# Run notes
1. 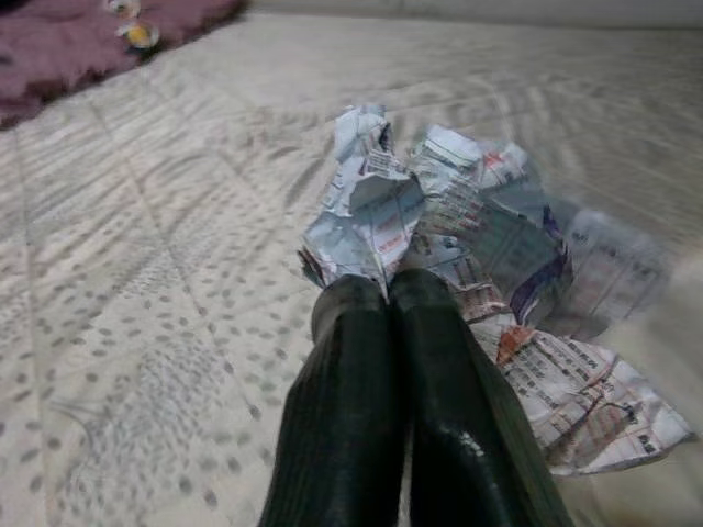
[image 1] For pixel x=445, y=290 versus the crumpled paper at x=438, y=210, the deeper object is the crumpled paper at x=438, y=210.
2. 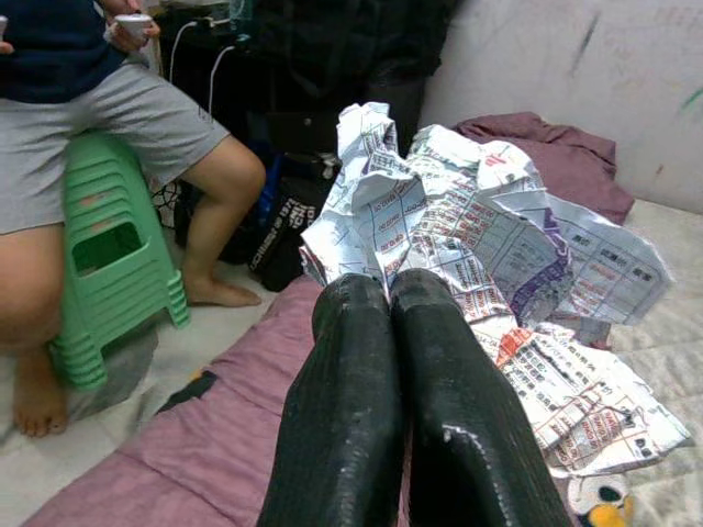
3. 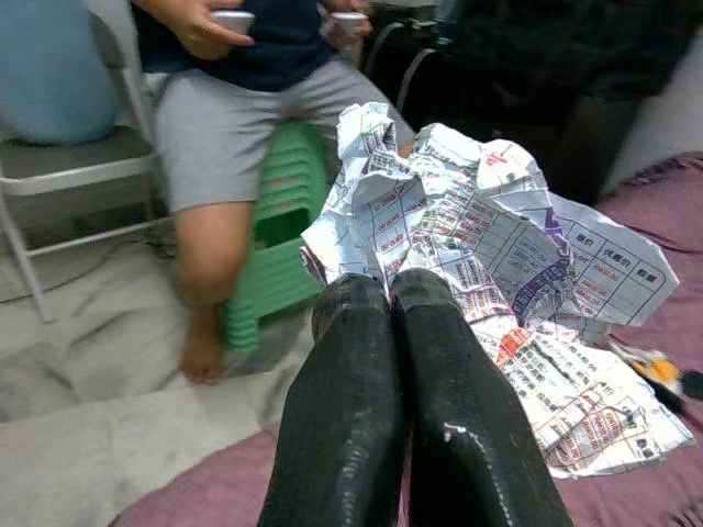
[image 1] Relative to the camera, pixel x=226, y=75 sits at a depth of 0.771 m.
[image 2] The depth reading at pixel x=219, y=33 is 1.218 m.
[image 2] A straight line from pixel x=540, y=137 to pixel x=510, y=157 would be 1.148 m long.
